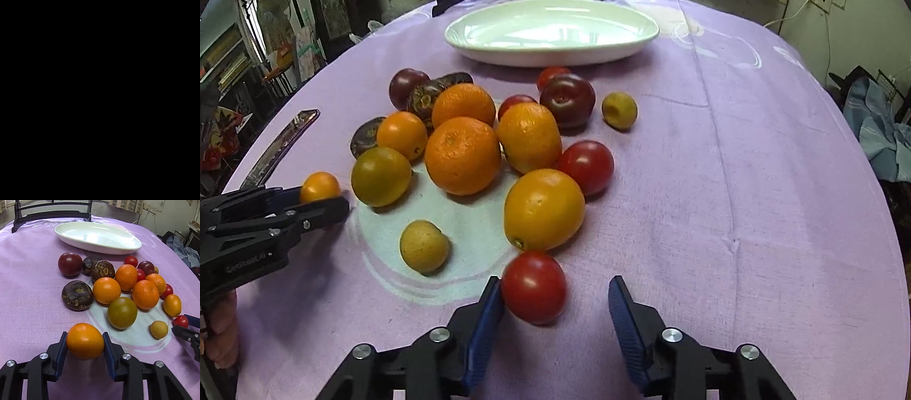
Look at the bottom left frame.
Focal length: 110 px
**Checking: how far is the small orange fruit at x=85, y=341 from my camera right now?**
Approx. 9.5 cm

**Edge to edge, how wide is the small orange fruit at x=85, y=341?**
Approx. 3.5 cm

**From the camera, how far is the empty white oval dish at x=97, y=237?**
Approx. 29.8 cm

